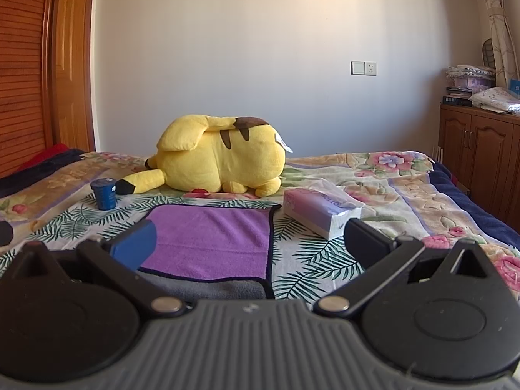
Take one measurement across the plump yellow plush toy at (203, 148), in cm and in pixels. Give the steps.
Physical span ≈ 22.0 cm
Opposite edges: (203, 189), (204, 115)
Span in the image = √((204 − 203)² + (189 − 115)²) = 74 px
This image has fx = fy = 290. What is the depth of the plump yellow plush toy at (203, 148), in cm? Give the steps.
Depth = focal length × physical span ÷ span in the image = 290 × 22.0 ÷ 74 = 86.2 cm
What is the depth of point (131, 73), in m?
1.867
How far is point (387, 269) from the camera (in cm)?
6.8
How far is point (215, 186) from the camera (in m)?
0.819
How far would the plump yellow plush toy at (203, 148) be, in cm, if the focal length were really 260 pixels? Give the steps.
Depth = focal length × physical span ÷ span in the image = 260 × 22.0 ÷ 74 = 77.3 cm
